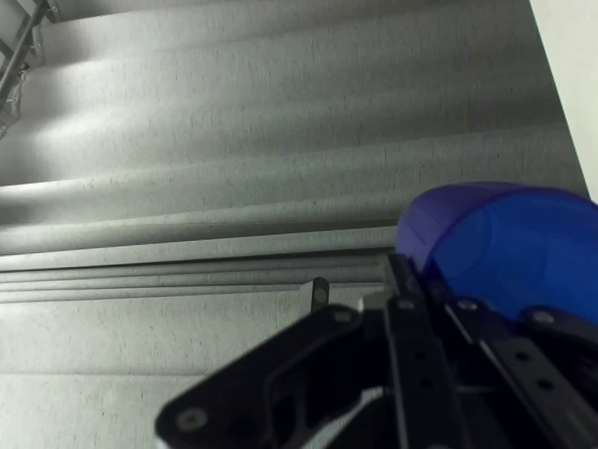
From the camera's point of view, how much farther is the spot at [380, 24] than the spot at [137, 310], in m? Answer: 0.26 m
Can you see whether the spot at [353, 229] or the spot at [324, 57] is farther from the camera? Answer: the spot at [324, 57]
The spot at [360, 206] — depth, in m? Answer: 1.25 m
